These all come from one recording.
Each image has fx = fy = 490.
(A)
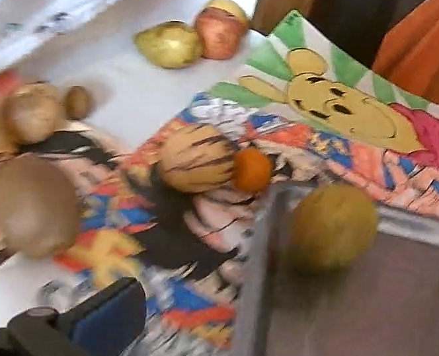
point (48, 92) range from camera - 332 millimetres
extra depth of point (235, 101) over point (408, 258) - 144 millimetres
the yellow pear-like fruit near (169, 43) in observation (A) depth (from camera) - 487 millimetres
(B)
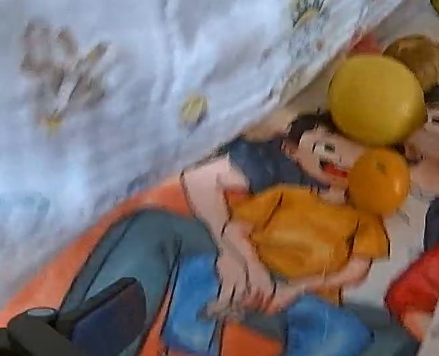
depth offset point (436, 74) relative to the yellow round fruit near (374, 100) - 61 millimetres
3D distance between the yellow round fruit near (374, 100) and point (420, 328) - 135 millimetres
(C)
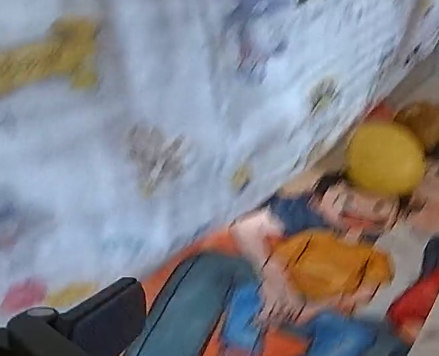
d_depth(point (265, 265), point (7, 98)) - 140 millimetres
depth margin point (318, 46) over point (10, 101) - 119 millimetres
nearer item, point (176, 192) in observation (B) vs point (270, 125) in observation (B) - point (176, 192) in observation (B)
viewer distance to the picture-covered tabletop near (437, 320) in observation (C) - 251 millimetres
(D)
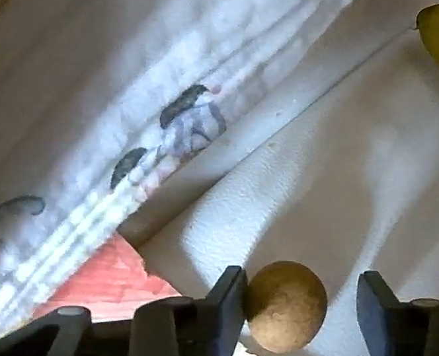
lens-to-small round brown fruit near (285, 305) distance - 142 millimetres
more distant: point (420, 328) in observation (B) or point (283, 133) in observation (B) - point (283, 133) in observation (B)
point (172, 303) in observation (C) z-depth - 268 millimetres
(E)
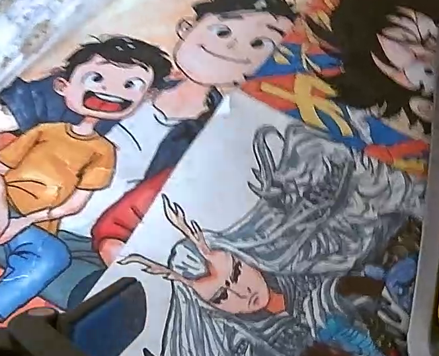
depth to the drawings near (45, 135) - 293 millimetres
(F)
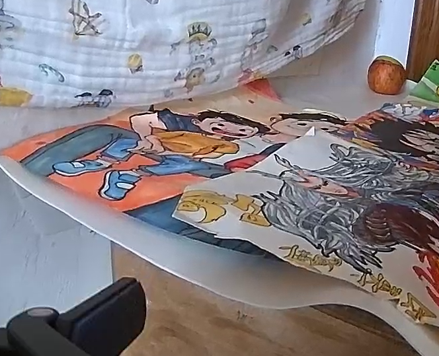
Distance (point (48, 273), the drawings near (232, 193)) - 213 millimetres
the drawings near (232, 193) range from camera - 302 millimetres
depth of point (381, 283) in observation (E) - 228 millimetres
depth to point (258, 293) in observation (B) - 199 millimetres
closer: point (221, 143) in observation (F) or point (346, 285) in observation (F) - point (346, 285) in observation (F)
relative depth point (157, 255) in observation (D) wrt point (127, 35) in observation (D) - 76 millimetres
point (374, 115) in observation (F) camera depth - 596 millimetres
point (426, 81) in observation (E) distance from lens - 316 millimetres
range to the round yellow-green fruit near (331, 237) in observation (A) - 290 millimetres
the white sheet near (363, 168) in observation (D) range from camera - 193 millimetres
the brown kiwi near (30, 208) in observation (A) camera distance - 244 millimetres
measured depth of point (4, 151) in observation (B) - 133 millimetres
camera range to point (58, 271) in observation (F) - 426 millimetres
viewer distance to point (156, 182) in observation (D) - 127 millimetres
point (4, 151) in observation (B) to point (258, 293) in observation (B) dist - 116 millimetres
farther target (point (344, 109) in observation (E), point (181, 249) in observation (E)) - point (344, 109) in observation (E)
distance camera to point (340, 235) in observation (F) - 257 millimetres
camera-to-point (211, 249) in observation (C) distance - 307 millimetres
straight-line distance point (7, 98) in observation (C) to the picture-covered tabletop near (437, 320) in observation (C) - 243 millimetres
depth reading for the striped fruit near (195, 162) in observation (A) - 321 millimetres
